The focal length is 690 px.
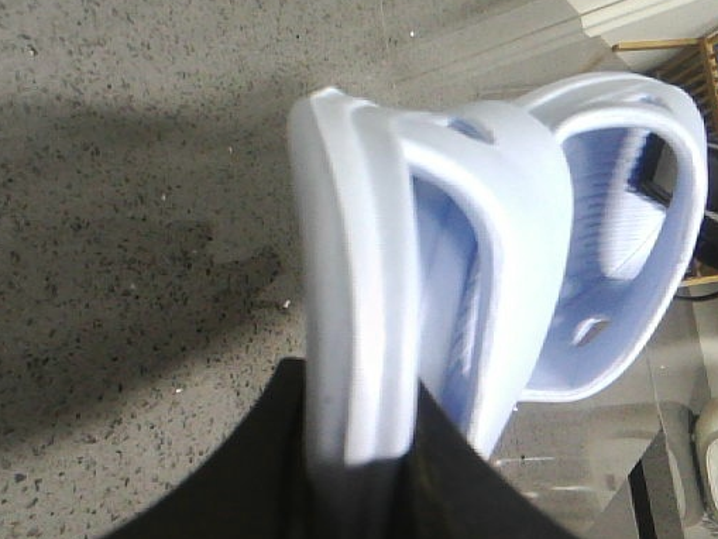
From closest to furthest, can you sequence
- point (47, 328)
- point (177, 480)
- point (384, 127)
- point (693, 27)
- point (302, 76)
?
point (384, 127)
point (47, 328)
point (177, 480)
point (302, 76)
point (693, 27)

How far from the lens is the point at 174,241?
285mm

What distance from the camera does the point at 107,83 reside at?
270mm

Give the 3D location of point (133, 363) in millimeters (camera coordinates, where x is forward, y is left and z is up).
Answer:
(258, 84, -35)

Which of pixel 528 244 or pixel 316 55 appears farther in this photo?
pixel 316 55

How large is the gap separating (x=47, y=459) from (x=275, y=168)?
0.181 m

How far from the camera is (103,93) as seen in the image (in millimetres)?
268

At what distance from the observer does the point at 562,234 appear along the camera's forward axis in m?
0.164

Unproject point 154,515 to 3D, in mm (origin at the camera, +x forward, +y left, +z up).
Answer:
(70, 20, -25)

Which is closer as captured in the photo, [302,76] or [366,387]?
[366,387]

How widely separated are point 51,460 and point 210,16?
8.40 inches

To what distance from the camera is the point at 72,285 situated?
0.242 metres

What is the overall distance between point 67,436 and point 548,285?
16.5 cm

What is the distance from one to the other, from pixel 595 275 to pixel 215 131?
0.591ft

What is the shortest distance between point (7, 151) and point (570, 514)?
0.585m

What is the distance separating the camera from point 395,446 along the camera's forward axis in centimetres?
9.5

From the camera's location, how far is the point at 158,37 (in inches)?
11.73

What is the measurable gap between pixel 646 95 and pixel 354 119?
5.76 inches

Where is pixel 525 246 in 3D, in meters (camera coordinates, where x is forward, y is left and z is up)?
(0.145, -0.035, 0.005)

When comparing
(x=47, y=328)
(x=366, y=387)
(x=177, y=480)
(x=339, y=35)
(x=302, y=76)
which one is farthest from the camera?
(x=339, y=35)

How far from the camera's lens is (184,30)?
1.026ft

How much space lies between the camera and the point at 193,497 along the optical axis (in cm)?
7.4

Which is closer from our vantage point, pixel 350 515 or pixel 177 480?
pixel 350 515
